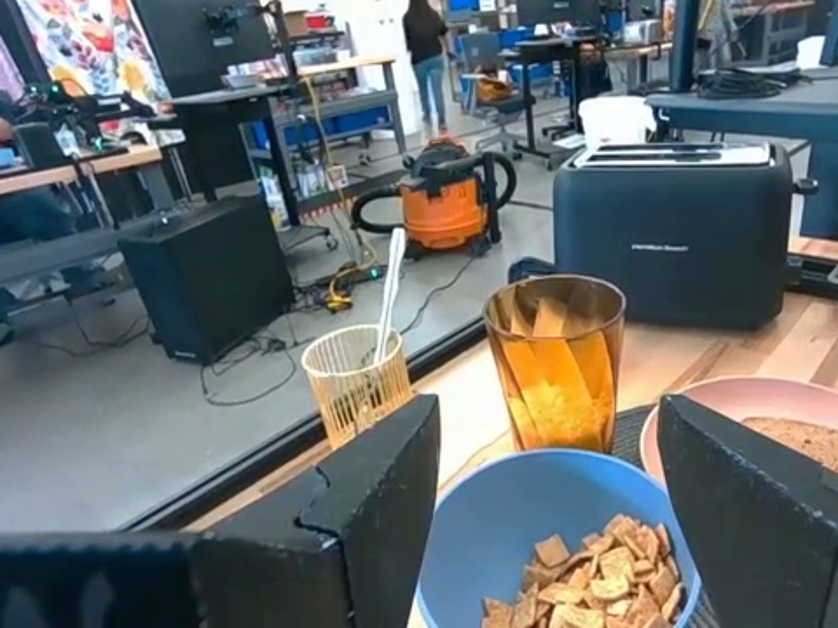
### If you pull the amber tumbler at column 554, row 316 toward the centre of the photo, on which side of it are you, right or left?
left

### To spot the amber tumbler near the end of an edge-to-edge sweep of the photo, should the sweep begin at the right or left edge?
left

